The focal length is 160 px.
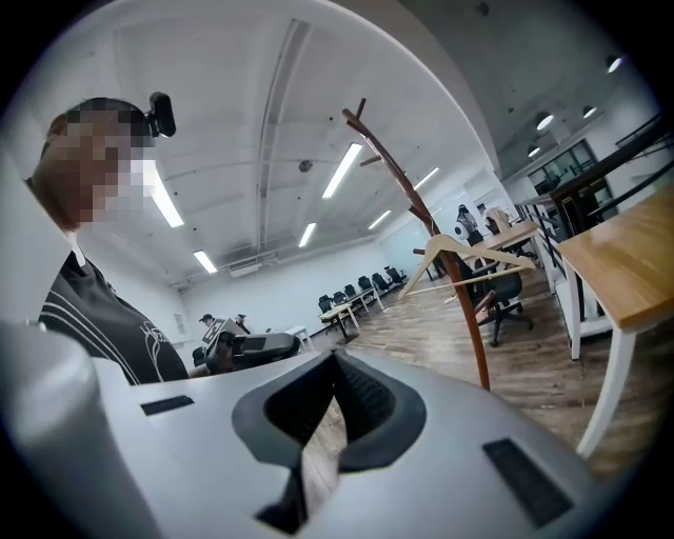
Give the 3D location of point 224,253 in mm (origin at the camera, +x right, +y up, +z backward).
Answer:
(-3101, 550, -3915)

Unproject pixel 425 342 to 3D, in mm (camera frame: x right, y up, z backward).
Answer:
(1100, -854, -1703)

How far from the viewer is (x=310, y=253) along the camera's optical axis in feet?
17.812

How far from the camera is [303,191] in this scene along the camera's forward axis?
339.3cm

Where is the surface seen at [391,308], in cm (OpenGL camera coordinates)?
(147.8, -96.8, -407.0)

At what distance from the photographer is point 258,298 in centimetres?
453.0

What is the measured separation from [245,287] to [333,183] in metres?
3.897

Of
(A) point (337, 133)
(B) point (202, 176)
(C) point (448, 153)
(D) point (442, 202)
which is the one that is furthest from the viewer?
(D) point (442, 202)

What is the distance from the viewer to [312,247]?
549.5 centimetres

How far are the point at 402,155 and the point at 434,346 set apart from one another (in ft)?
15.025

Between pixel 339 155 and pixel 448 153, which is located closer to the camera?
pixel 339 155

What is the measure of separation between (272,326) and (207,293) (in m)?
2.216

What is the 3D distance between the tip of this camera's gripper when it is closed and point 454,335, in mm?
2038

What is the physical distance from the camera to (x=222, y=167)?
1.834 m

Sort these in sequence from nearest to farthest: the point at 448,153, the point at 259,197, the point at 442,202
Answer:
the point at 259,197 < the point at 448,153 < the point at 442,202

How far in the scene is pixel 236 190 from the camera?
2.355 metres

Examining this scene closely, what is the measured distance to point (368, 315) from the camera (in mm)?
4684

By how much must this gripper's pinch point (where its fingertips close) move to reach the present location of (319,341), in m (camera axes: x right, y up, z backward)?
(-0.433, -1.818, -4.008)

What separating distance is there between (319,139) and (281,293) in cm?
414.9

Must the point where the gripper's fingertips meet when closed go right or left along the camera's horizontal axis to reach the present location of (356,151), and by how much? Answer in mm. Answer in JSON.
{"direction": "right", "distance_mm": 303}

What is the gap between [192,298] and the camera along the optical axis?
12.338ft

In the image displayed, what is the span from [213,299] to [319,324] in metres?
3.366

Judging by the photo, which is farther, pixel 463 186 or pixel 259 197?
pixel 463 186

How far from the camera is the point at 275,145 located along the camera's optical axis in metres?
1.925

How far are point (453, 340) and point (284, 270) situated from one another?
4.794m

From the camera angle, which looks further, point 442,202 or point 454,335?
point 442,202

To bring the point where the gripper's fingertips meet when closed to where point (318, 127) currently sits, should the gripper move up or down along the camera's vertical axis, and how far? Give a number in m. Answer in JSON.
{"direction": "up", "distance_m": 2.354}
